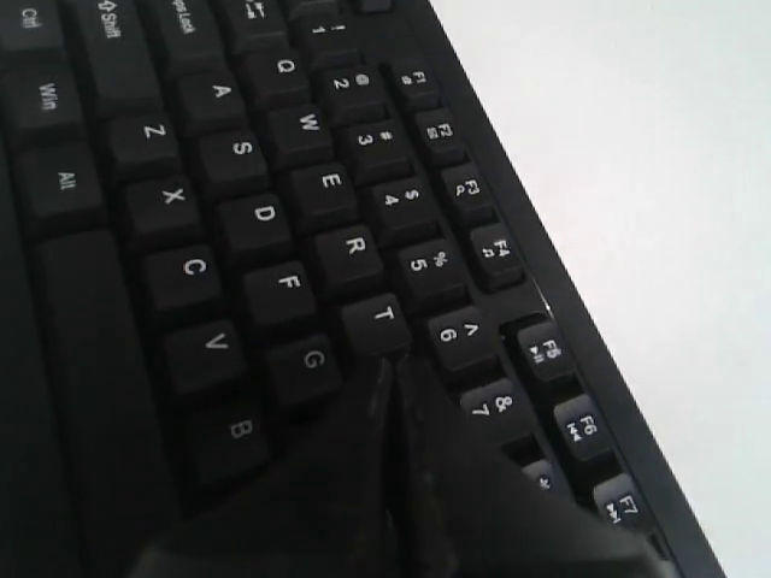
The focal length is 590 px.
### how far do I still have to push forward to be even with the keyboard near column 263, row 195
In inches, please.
about 1.7 inches

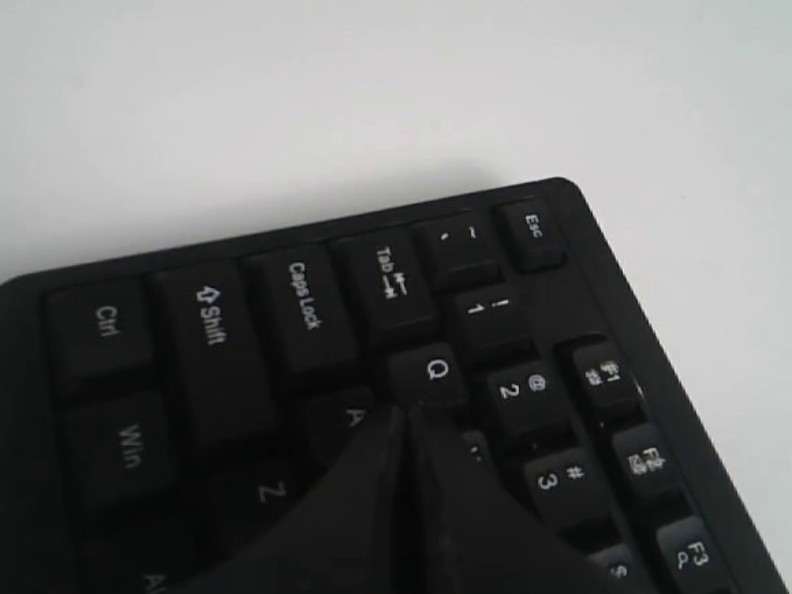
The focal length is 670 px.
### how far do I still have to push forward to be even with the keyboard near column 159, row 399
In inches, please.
about 0.4 inches

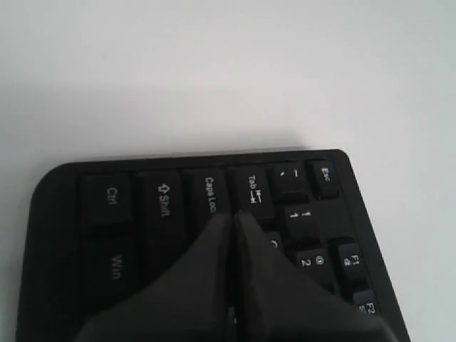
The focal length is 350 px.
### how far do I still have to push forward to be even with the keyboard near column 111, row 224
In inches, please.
about 0.3 inches

